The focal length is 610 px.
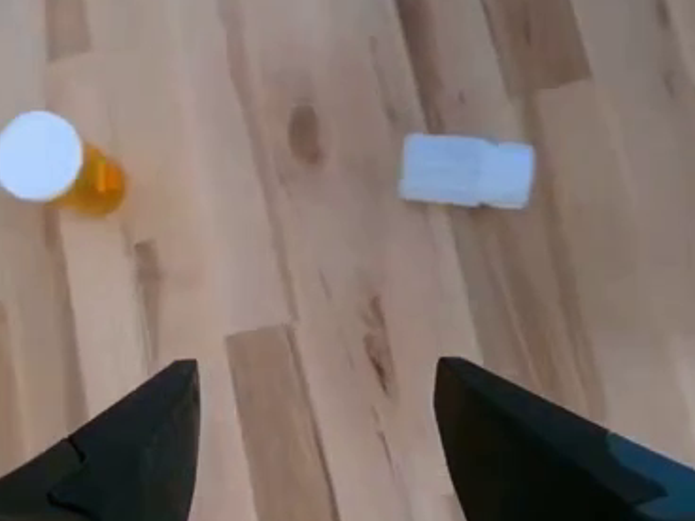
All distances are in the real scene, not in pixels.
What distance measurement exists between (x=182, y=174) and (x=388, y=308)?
0.461 feet

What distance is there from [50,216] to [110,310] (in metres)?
0.071

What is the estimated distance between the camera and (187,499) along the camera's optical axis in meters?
0.091

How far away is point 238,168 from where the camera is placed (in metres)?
0.347

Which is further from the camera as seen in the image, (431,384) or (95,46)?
(95,46)

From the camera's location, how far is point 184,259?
0.343 metres

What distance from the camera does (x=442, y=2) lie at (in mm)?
350

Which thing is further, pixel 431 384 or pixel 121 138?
pixel 121 138

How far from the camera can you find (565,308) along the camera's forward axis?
1.082 feet

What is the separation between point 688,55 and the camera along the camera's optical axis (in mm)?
339

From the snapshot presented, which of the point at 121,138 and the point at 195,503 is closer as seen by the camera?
the point at 195,503

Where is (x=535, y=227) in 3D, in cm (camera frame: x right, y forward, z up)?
(9.7, 33.5, 1.7)

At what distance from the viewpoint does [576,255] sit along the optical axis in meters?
0.332

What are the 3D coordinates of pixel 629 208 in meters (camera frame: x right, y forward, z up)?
(0.143, 0.333, 0.026)

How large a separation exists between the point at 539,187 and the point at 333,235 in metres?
0.110

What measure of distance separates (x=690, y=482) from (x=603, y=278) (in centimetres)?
28.0

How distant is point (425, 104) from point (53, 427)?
28.2cm

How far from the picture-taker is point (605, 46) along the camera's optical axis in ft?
1.122

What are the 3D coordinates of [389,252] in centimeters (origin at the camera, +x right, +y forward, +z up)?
(2.2, 33.7, 0.4)

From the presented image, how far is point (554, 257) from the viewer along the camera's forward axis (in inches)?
13.09

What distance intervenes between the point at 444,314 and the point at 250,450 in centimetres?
12.9
